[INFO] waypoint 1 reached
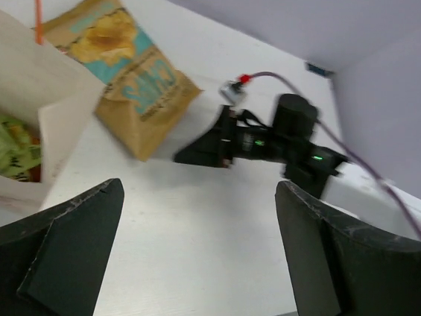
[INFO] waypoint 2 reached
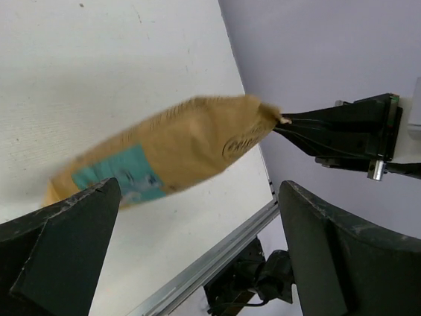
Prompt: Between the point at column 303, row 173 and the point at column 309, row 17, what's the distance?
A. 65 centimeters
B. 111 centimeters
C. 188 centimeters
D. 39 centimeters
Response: D

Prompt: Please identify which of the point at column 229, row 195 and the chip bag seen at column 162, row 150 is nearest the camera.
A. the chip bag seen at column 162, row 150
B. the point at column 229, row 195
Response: A

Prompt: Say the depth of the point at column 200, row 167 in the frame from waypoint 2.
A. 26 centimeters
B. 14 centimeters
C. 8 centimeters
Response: A

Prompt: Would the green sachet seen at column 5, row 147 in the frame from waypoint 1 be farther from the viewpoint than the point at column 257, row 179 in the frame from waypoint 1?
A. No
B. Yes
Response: A

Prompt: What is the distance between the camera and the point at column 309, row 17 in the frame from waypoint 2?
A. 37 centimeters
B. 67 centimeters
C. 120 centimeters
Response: B

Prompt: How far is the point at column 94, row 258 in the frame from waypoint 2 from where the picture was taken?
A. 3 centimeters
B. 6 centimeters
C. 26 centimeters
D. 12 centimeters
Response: D

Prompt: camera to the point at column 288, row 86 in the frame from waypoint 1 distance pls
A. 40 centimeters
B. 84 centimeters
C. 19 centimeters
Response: B

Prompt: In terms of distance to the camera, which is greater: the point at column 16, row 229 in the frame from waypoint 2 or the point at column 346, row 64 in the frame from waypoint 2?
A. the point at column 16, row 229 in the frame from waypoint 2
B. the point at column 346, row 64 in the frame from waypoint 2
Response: B

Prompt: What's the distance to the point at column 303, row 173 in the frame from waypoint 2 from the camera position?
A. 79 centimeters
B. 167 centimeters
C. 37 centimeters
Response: A

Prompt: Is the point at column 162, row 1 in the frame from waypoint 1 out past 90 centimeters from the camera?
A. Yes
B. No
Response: B

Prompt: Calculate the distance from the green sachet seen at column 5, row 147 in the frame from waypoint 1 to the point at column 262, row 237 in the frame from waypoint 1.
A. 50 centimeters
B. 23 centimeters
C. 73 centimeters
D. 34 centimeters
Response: A

